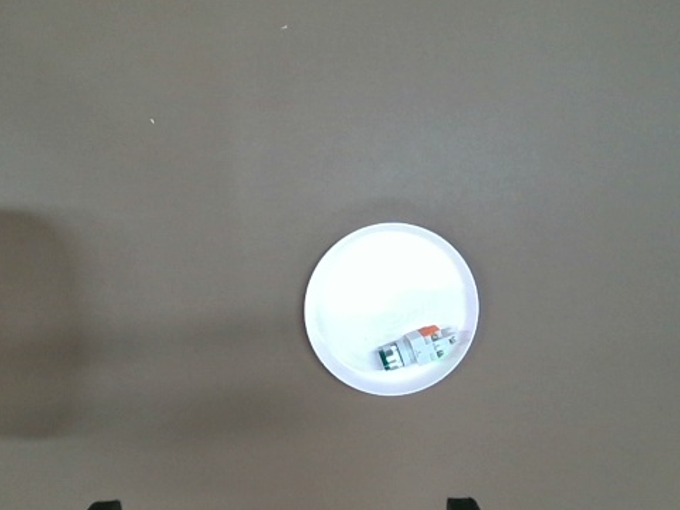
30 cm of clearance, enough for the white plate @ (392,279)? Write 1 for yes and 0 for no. 1
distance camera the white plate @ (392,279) 58.9 cm
